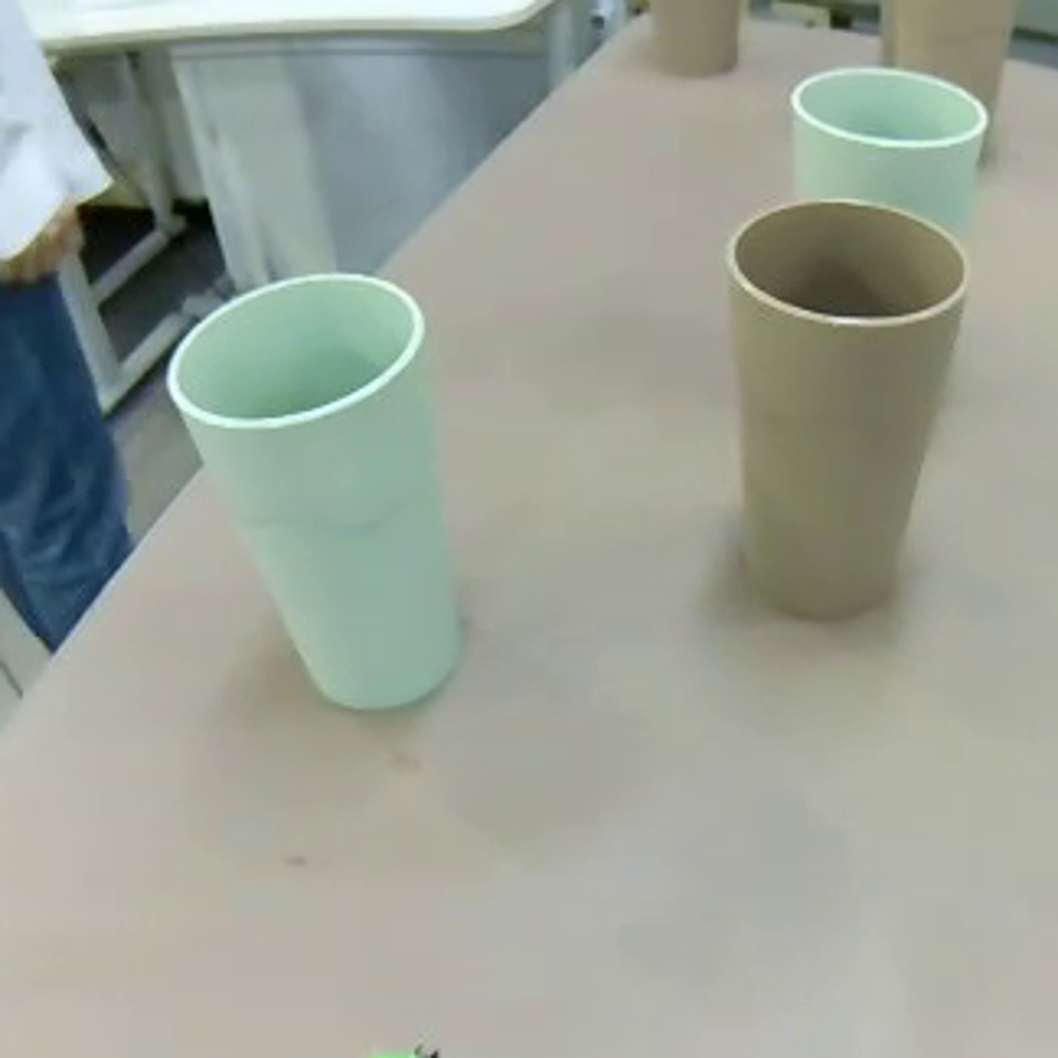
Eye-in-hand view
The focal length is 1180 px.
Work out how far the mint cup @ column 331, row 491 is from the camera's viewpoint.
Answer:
38.1cm.
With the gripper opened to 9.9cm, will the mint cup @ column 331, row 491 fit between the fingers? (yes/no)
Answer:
Yes.
